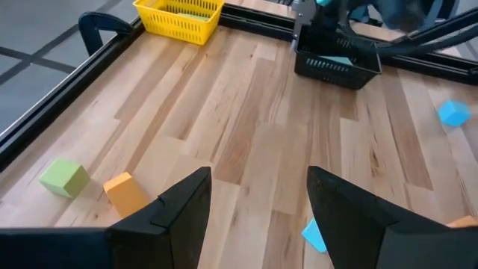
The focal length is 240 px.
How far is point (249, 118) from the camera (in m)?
0.379
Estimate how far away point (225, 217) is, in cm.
27.8
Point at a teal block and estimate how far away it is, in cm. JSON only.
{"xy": [311, 232], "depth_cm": 26.9}
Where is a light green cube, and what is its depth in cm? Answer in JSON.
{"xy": [65, 178], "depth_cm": 25.3}
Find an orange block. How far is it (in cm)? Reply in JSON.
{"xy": [127, 195], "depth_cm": 26.3}
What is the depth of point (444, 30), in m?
0.447
